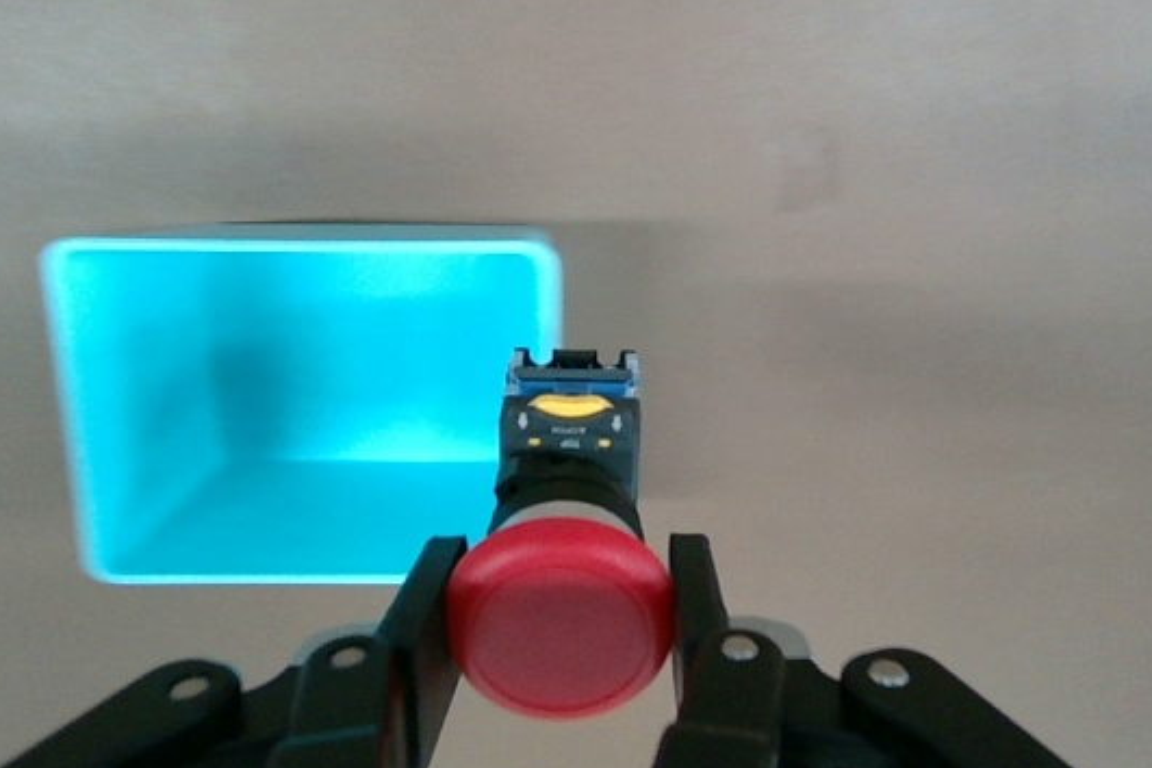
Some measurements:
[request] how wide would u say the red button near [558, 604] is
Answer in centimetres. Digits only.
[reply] 3.5
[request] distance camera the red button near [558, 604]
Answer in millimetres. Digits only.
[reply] 129
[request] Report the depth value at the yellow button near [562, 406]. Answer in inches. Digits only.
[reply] 6.5
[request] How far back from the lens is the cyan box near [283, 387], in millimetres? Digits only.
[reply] 316
